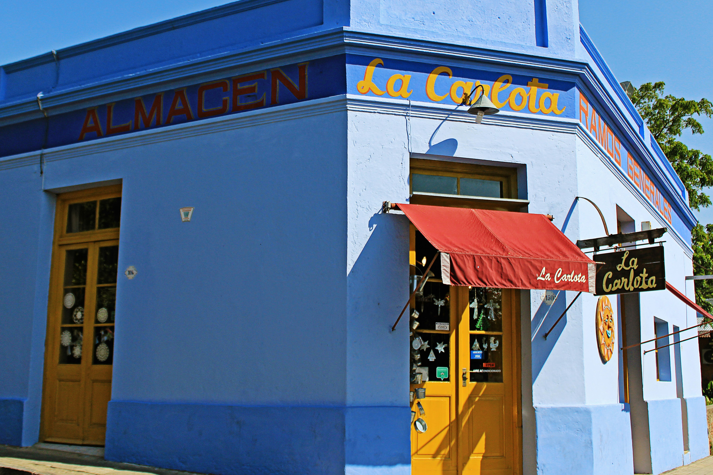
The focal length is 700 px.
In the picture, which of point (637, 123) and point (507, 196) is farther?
point (637, 123)

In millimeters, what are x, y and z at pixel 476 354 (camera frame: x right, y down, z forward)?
(1276, 1239, 7518)

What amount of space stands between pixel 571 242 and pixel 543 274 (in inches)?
36.0

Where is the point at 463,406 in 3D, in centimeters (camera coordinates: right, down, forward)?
(111, 175, 736)

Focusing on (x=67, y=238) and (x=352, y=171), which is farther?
(x=67, y=238)

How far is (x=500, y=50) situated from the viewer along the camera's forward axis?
25.6ft

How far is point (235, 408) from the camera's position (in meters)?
7.29

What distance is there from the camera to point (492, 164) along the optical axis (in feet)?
25.9

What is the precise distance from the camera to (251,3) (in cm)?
817

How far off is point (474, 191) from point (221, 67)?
3199mm

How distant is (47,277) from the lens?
899 cm

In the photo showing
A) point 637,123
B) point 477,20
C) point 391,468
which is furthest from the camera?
point 637,123

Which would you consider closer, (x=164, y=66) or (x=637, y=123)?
(x=164, y=66)

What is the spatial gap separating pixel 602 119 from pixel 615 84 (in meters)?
1.60

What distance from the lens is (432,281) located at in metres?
7.48

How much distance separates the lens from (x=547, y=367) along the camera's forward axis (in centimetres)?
748

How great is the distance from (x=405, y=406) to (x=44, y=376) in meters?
4.78

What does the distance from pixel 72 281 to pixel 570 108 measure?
6.56m

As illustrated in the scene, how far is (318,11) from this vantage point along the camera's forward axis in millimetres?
7799

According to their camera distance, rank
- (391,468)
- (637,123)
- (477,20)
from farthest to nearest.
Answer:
(637,123), (477,20), (391,468)

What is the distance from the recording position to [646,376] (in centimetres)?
1064

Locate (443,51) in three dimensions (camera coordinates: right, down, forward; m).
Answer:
(0.96, -2.05, 7.66)

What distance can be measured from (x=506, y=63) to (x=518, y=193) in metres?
1.48
